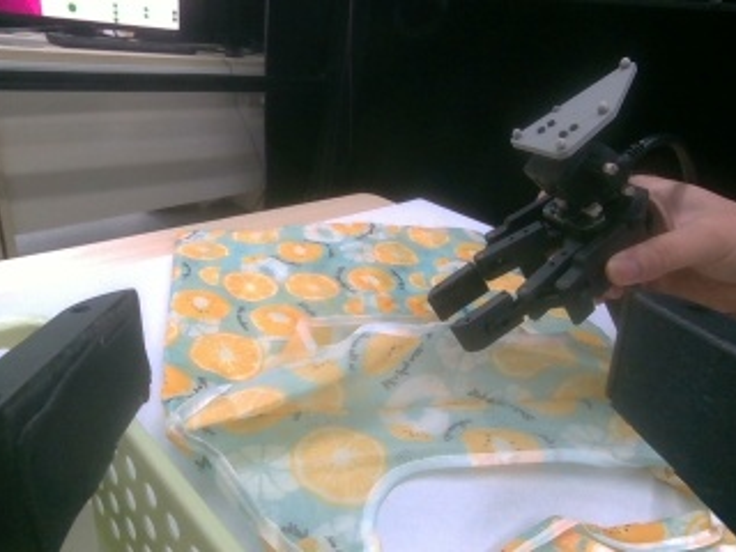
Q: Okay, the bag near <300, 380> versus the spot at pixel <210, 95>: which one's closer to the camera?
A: the bag near <300, 380>
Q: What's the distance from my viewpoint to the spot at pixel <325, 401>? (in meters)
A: 0.318 m
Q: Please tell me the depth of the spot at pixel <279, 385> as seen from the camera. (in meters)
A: 0.322 m
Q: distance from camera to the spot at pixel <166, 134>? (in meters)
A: 1.592 m
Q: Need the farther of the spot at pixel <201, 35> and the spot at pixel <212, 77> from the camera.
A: the spot at pixel <201, 35>
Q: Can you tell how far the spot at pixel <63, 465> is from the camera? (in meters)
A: 0.062 m
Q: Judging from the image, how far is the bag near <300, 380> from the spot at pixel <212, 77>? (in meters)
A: 1.192 m
